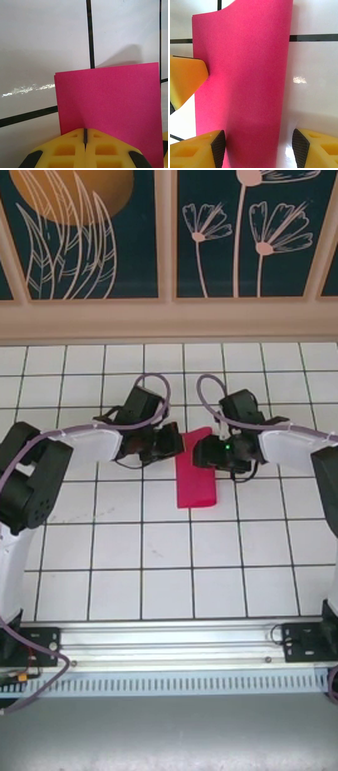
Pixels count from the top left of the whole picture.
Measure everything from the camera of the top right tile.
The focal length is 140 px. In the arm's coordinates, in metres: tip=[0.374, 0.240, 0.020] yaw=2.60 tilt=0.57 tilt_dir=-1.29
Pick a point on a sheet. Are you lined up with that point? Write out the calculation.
Sheet: at (245, 70)
Spot straight below the gripper: (259, 136)
Gap right in the image: about -0.011 m
Gap up in the image: about 0.045 m
Image right, in the arm's axes = (cos(yaw), sin(yaw)) = (cos(2.60), sin(2.60)) = (-0.857, 0.516)
Image up, in the arm's axes = (-sin(yaw), cos(yaw)) = (-0.516, -0.857)
Move = gap right * image right + gap up * image up = -0.011 * (-0.857, 0.516) + 0.045 * (-0.516, -0.857) = (-0.014, -0.044) m
Target = tip + move = (0.374, 0.240) + (-0.014, -0.044) = (0.360, 0.196) m
Distance to move = sqrt((-0.014)^2 + (-0.044)^2) = 0.046 m
Lined up (within 0.02 m)? 0.046 >= 0.02, so no
